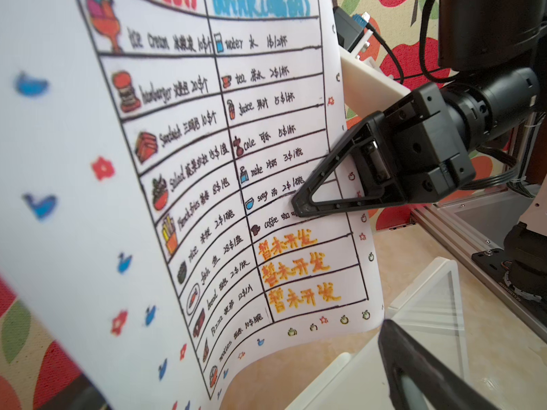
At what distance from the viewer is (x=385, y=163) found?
0.524 feet

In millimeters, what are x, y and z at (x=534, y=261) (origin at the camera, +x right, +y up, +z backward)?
(451, -91, -411)

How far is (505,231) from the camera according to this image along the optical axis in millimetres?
613

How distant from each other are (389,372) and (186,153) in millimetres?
120

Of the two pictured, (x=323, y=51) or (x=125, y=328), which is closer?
(x=125, y=328)

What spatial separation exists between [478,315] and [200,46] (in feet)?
2.064

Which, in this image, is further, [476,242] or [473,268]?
[476,242]

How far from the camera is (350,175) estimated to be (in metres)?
0.175

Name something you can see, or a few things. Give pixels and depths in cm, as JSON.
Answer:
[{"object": "white narrow rack", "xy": [434, 301], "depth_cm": 22.7}]

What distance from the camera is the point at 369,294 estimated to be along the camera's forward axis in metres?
0.187

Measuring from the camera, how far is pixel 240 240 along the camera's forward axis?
0.153 meters

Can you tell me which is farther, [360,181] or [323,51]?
[360,181]

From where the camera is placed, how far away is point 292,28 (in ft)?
0.452

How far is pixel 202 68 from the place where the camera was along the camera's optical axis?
10.9cm

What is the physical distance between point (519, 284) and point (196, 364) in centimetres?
62.4

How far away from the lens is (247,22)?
12.1cm

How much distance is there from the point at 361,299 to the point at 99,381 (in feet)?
0.564

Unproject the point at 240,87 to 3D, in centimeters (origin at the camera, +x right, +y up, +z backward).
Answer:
(-1.9, 6.3, -12.9)
